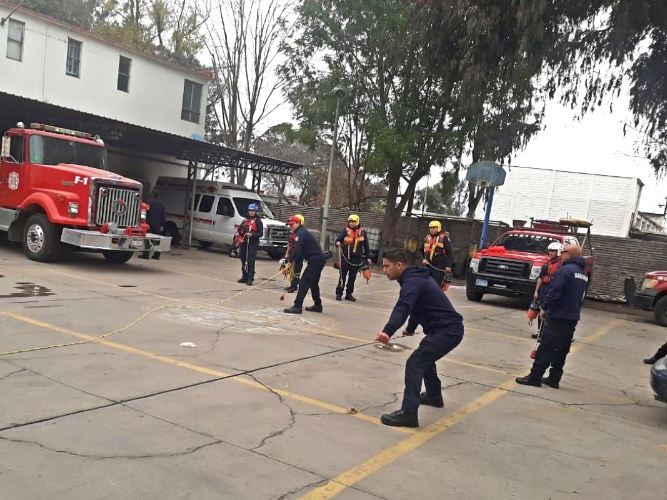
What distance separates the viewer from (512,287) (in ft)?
46.8

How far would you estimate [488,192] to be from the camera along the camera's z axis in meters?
19.8

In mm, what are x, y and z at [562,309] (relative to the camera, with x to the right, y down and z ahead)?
(2522, 652, 7011)

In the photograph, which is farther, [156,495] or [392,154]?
[392,154]

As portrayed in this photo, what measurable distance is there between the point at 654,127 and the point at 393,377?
49.3 ft

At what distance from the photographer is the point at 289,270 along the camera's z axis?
12.2 m

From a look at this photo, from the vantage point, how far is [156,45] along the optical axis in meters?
35.3

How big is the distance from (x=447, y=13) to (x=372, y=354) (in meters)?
11.5

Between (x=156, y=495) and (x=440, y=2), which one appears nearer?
(x=156, y=495)

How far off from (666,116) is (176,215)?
15.8 m

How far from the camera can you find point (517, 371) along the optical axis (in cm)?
802

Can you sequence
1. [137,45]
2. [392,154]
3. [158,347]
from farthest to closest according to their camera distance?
[137,45], [392,154], [158,347]

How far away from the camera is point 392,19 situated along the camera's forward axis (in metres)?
21.3

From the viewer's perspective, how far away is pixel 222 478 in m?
3.87

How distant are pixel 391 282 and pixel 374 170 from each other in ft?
16.5

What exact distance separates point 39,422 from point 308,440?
1958mm

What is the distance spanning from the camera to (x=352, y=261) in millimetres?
13172

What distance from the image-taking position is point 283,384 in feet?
20.1

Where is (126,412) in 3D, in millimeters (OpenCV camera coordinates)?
(-1624, 1273, 4831)

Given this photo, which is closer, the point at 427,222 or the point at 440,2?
the point at 440,2

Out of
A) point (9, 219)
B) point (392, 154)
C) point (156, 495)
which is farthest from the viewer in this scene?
point (392, 154)

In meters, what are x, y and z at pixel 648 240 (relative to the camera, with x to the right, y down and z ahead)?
(11.35, -0.35, 23.05)

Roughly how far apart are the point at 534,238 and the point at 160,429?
1276cm
